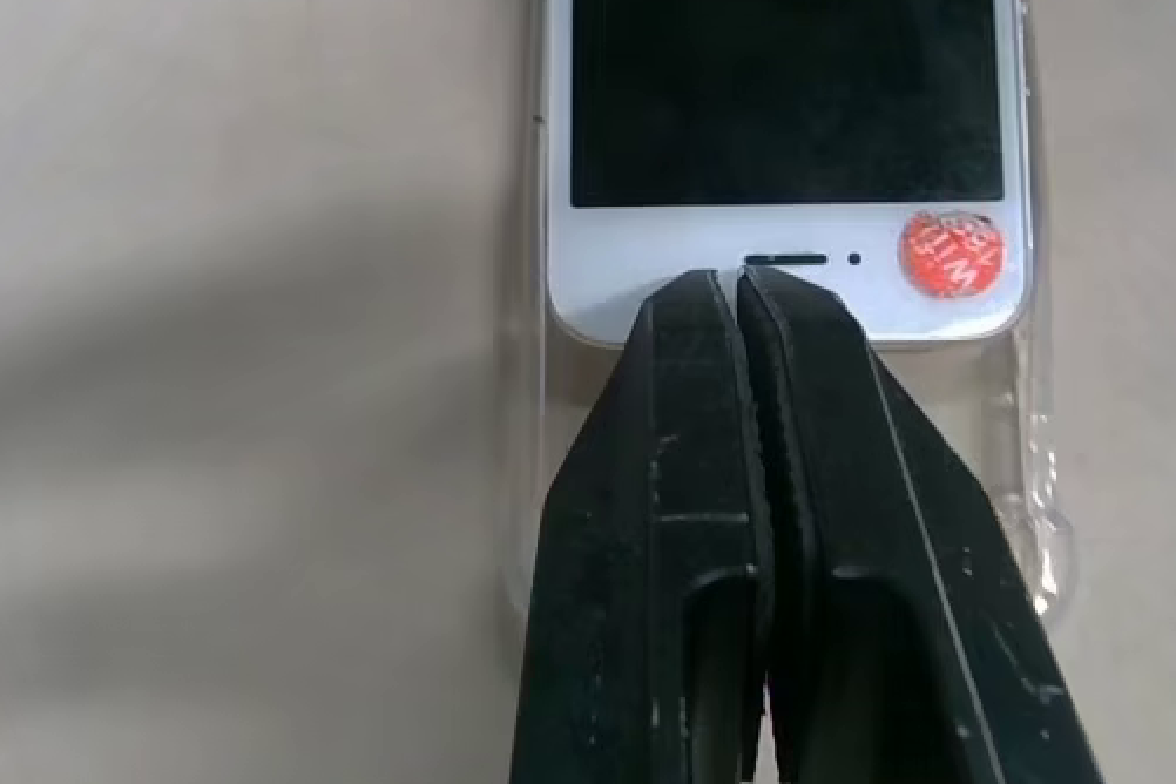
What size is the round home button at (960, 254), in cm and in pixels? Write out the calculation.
Real size: about 1.1 cm
Endpoints: (902, 254), (1003, 254)
Apparent size = 1003 - 902 = 101 px
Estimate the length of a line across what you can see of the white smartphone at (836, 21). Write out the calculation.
Real size: about 5.4 cm
Endpoints: (542, 23), (1021, 20)
Apparent size = sqrt((1021 - 542)^2 + (23 - 20)^2) = 479 px
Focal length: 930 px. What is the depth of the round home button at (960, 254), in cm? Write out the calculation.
Depth = focal length * real size / apparent size = 930 * 1.1 / 101 = 10.1 cm
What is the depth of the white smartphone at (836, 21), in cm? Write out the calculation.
Depth = focal length * real size / apparent size = 930 * 5.4 / 479 = 10.5 cm
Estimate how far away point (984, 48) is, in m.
0.104
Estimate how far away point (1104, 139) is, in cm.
10.3
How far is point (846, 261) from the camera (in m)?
0.100
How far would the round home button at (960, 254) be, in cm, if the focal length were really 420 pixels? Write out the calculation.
Depth = focal length * real size / apparent size = 420 * 1.1 / 101 = 4.6 cm
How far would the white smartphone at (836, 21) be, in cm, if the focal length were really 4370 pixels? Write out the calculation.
Depth = focal length * real size / apparent size = 4370 * 5.4 / 479 = 49.3 cm
